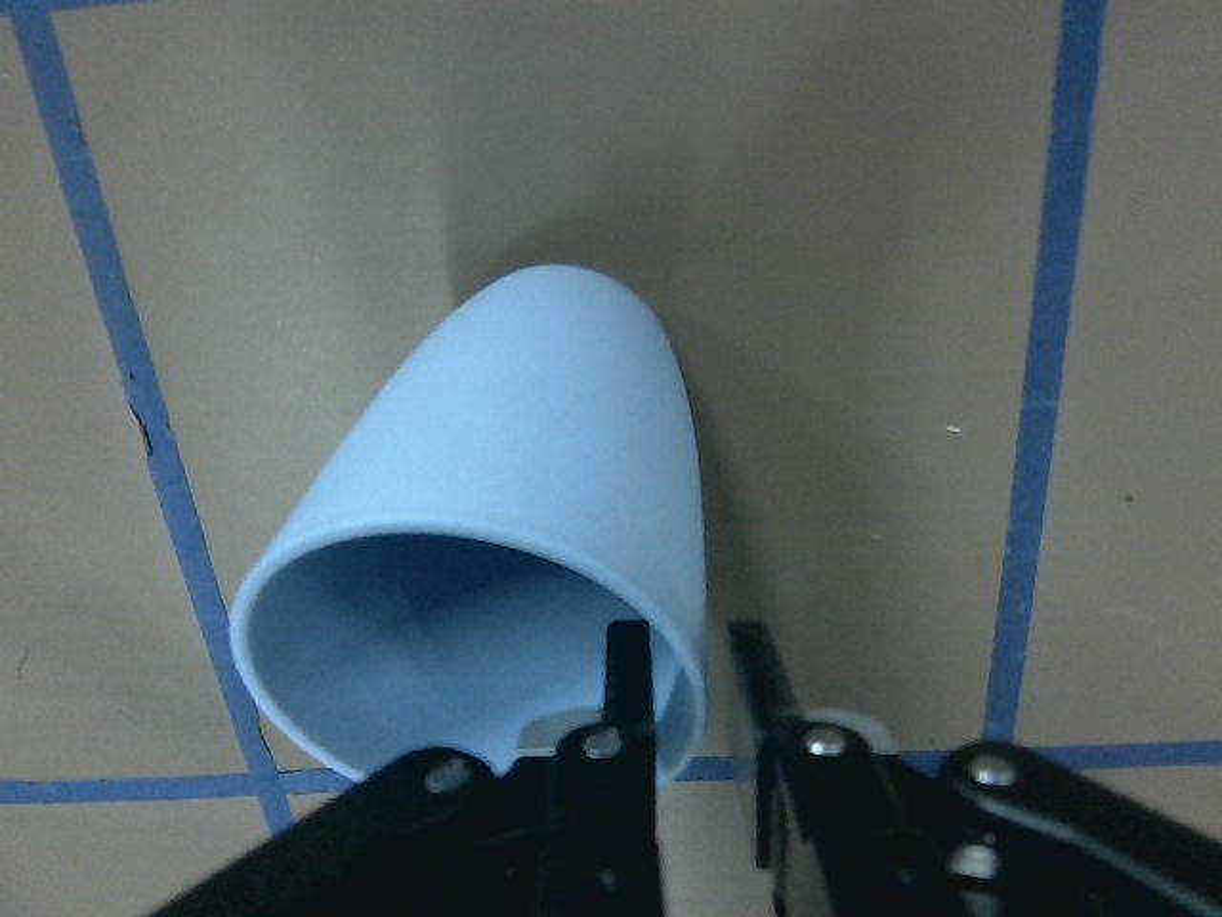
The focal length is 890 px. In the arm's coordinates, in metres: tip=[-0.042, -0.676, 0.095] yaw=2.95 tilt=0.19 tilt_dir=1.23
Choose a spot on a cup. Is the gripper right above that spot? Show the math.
Cup: pixel (503, 511)
Going straight down, the gripper lands at: (691, 672)
Offset right in the picture ≈ -0.028 m
Offset up in the picture ≈ 0.036 m
Picture right, in the arm's axes = (cos(yaw), sin(yaw)) = (cos(2.95), sin(2.95)) = (-0.982, 0.190)
Picture up, in the arm's axes = (-sin(yaw), cos(yaw)) = (-0.190, -0.982)
Move = offset right × picture right + offset up × picture up = -0.028 × (-0.982, 0.190) + 0.036 × (-0.190, -0.982) = (0.021, -0.041) m
Target = tip + move = (-0.042, -0.676) + (0.021, -0.041) = (-0.021, -0.717) m
Length of the move = √(0.021² + (-0.041)²) = 0.046 m
Lined up (within 0.02 m)? 0.046 ≥ 0.02, so no
